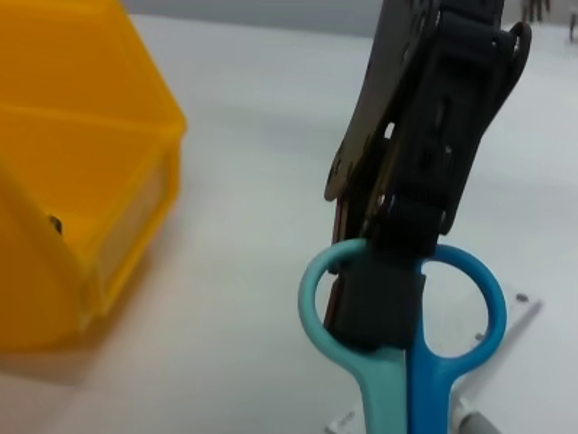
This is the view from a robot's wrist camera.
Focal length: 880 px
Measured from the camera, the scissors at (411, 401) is 232 millimeters away.
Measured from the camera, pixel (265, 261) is 455 millimeters away.
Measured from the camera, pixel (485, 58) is 251 millimeters away.
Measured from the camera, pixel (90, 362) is 380 millimeters away.
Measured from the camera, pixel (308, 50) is 710 millimeters away.
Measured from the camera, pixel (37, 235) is 328 millimeters away.
